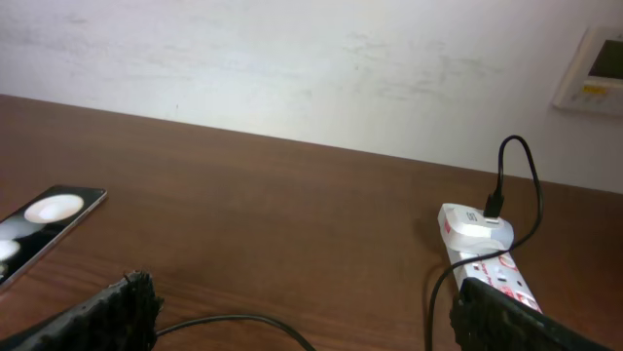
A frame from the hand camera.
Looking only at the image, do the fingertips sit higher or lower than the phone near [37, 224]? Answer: Lower.
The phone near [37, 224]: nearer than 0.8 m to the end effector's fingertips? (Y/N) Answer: Y.
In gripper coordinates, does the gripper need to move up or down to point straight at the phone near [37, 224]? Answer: Down.
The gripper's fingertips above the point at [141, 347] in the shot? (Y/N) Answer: Y.
